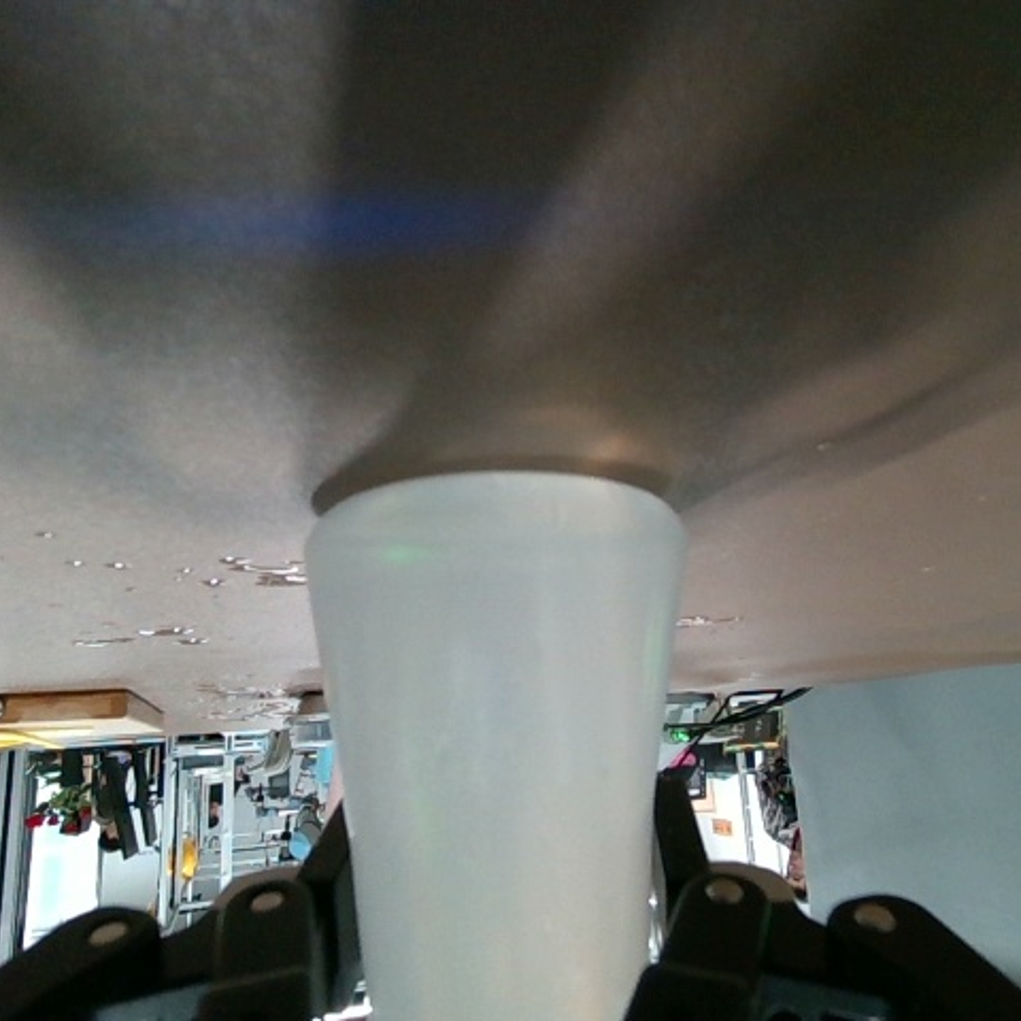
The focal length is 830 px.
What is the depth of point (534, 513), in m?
0.124
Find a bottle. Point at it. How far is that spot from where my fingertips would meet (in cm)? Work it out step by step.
Where the fingertips would meet: pixel (518, 813), depth ≈ 16.4 cm
Bottle: pixel (494, 703), depth ≈ 11.9 cm
Forward = object depth - fingertip depth = 11.9 - 16.4 = -4.5 cm
Right of the fingertips ≈ 0.0 cm
Down from the fingertips ≈ -3.2 cm
Straight-line distance = √(forward² + right² + down²) = √((-4.5)² + 0.0² + (-3.2)²) = 5.5 cm
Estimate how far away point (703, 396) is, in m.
0.106
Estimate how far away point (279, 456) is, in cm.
11.6
